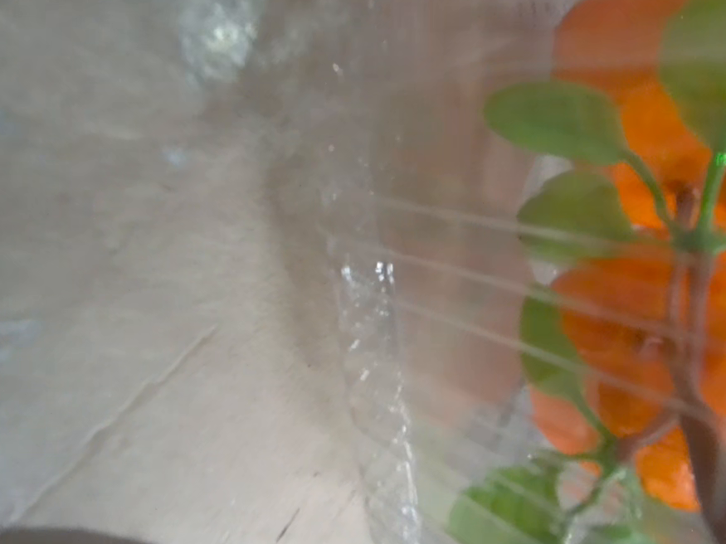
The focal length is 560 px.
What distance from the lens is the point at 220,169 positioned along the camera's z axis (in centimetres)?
7.3

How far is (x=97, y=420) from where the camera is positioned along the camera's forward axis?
0.074 m

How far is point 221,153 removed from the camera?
0.237ft

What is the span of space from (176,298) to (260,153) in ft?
0.071

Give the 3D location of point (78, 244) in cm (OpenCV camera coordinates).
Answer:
(-3.1, -0.3, 6.3)

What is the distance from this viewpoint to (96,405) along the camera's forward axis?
0.073m

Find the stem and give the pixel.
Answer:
(708, 455)

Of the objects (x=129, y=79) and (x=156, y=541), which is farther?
(x=156, y=541)

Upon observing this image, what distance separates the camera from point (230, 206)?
3.02 inches

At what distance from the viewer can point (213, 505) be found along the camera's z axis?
10.2 cm

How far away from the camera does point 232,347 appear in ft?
0.292

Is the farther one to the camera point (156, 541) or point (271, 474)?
point (271, 474)

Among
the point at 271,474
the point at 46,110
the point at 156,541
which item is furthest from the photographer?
the point at 271,474

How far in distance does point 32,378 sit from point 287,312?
4.0 cm

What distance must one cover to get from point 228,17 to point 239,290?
3.6 cm

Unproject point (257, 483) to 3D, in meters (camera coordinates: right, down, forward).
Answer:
(-0.021, 0.039, 0.111)

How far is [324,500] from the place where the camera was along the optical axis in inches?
5.49

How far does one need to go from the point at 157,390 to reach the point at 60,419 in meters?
0.013
